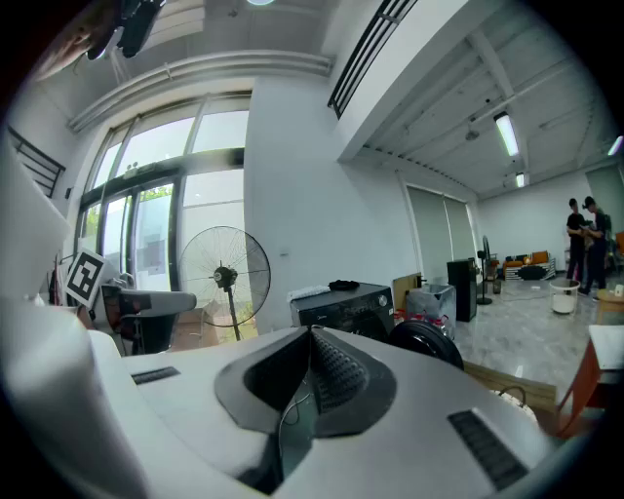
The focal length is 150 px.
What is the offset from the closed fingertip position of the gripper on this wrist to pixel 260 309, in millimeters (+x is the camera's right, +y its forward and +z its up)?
(-497, 1264, -509)

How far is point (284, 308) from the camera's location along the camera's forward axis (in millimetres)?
1430

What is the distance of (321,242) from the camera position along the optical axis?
160.2cm

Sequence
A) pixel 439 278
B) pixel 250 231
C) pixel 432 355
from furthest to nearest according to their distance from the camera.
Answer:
pixel 439 278, pixel 250 231, pixel 432 355

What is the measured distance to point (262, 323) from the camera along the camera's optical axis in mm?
1360

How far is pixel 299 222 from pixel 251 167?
2.846 feet

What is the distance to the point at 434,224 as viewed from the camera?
8.366 feet

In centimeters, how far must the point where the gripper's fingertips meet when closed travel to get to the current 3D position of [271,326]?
150.3

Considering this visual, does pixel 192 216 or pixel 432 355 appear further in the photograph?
pixel 192 216

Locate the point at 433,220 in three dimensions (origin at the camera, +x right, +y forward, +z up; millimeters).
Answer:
(2551, 2552, 673)

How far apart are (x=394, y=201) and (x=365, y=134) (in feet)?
3.54

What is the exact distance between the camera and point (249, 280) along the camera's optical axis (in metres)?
1.32

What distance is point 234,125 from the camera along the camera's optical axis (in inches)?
70.83

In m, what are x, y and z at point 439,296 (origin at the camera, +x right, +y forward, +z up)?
(1.469, 1.354, -0.507)

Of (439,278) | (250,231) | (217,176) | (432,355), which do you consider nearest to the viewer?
(432,355)

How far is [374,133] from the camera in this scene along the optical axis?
5.078 ft

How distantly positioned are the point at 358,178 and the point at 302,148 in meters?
0.84

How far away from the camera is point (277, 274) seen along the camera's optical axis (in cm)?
144.7

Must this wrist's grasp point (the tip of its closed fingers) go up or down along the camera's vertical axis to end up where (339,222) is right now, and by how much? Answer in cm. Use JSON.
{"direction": "up", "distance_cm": 40.5}

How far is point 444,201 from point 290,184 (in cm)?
376.9

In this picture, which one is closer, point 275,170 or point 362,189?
point 275,170

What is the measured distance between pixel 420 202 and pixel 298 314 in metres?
3.15

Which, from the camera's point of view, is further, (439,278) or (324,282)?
(439,278)

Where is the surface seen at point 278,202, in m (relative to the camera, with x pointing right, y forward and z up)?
(-0.358, 1.521, 0.544)

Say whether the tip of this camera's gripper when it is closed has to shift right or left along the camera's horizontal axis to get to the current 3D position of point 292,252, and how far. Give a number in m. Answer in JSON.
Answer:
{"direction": "left", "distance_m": 0.195}

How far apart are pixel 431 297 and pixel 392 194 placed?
1548mm

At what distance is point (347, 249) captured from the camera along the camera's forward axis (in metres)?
1.68
